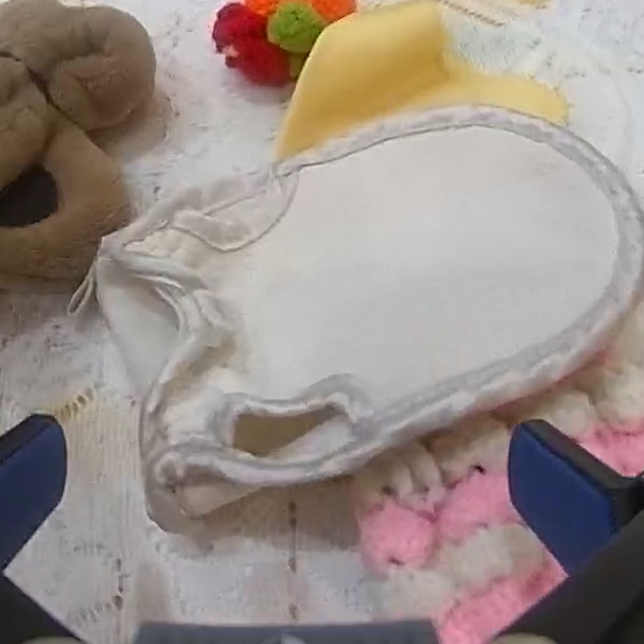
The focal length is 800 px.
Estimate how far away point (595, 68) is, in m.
0.270
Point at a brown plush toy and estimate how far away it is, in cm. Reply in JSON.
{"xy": [6, 152], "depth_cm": 23.9}
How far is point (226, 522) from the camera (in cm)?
20.3
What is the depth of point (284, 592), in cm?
19.1
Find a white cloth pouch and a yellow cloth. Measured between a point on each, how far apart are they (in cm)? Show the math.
White cloth pouch: at (388, 268), depth ≈ 23.1 cm
Yellow cloth: at (378, 72), depth ≈ 26.2 cm
Offset across the image ≈ 6.5 cm
Depth offset = 26.2 − 23.1 = 3.1 cm
Distance = √(offset across the image² + depth offset²) = √(6.5² + 3.1²) = 7.2 cm
